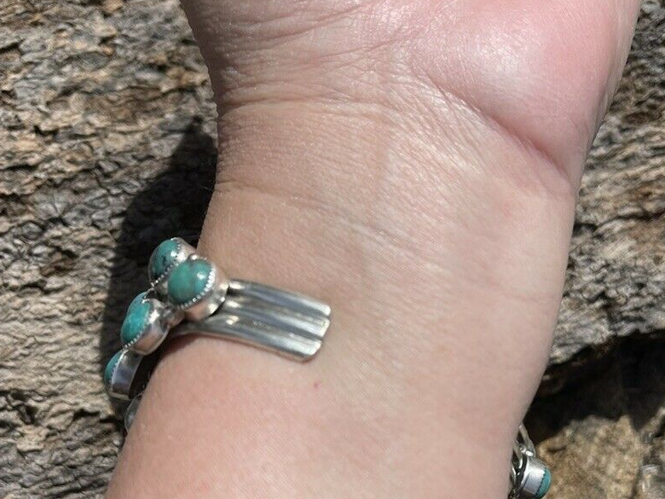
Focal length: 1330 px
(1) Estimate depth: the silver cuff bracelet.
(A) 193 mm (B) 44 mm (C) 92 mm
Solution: (A) 193 mm
